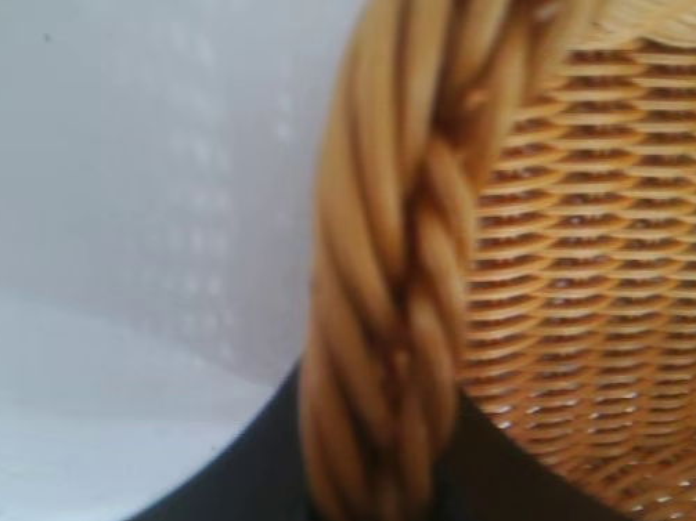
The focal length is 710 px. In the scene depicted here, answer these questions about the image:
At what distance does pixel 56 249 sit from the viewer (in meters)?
0.16

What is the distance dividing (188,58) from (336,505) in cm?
10.3

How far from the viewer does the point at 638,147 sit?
180 mm

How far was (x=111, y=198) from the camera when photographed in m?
0.16

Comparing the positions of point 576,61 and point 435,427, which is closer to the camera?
point 435,427

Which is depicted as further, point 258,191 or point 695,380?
point 695,380

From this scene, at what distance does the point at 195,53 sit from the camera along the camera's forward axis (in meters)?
0.15

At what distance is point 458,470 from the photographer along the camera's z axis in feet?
0.26

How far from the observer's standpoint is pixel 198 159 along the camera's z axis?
0.16m

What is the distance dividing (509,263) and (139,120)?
9.6 centimetres

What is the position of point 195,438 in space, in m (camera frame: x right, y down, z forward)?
(-0.041, 0.048, 0.196)

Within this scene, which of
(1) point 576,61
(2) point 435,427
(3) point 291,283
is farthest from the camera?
(3) point 291,283

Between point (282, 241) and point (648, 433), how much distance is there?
128mm

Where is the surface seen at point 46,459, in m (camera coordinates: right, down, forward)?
(-0.076, 0.050, 0.185)

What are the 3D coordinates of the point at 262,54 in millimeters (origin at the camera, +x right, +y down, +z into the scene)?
(-19, -45, 158)

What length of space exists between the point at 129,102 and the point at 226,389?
0.259 ft

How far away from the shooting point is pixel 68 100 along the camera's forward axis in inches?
5.92

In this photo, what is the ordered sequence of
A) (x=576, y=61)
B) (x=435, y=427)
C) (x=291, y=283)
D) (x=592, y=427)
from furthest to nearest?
(x=592, y=427) → (x=291, y=283) → (x=576, y=61) → (x=435, y=427)

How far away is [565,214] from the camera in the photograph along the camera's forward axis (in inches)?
7.22

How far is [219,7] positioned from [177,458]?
4.63 inches

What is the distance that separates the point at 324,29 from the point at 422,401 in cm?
9.6

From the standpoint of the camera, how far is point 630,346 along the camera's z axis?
0.673ft

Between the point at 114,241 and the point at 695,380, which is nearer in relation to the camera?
the point at 114,241
